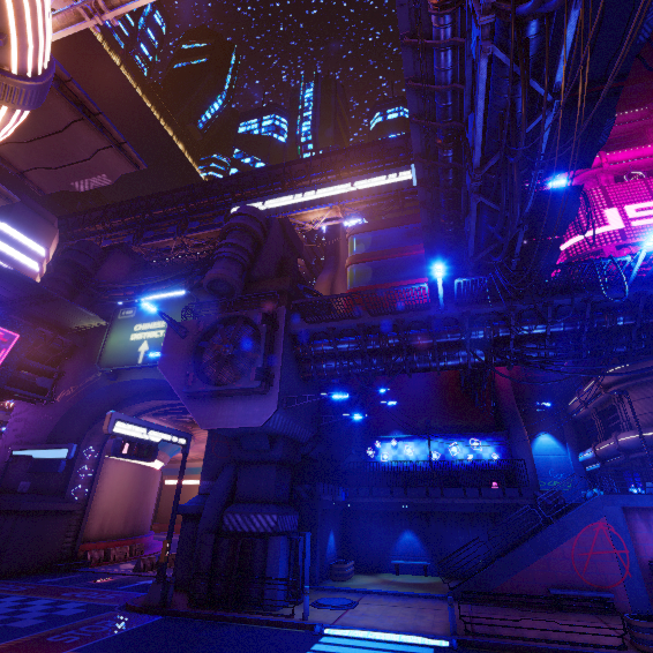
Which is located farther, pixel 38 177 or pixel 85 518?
pixel 85 518

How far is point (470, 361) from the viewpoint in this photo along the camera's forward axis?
18102mm

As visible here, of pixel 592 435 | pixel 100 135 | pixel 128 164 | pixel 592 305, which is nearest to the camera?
pixel 100 135

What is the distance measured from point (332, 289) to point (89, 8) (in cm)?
4224

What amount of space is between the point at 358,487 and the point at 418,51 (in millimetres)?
26180

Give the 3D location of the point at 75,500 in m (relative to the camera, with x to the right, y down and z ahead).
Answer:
(-18.94, 13.09, 28.54)

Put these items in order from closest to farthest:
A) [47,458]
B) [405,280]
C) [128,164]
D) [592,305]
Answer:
1. [128,164]
2. [592,305]
3. [47,458]
4. [405,280]

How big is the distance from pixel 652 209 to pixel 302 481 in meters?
33.2

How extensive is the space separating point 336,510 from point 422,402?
568 inches

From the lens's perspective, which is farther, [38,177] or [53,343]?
[53,343]

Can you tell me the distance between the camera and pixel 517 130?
10372 mm

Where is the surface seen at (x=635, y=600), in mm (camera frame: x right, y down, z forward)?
(13468, 11926, 15955)

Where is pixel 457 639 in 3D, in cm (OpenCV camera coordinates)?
(442, 1053, 1248)

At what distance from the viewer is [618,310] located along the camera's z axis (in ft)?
52.3

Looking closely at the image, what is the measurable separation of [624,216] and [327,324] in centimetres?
2632

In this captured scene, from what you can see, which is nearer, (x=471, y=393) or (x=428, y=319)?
(x=428, y=319)

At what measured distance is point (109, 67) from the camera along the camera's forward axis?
72.4 m

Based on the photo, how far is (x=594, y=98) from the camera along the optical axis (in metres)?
14.8

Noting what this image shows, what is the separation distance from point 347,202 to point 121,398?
112 ft

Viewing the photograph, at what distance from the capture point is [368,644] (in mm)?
12493

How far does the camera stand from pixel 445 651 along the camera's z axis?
1193 centimetres

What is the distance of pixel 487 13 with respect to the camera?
27.2ft

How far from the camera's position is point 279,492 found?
19.1 m
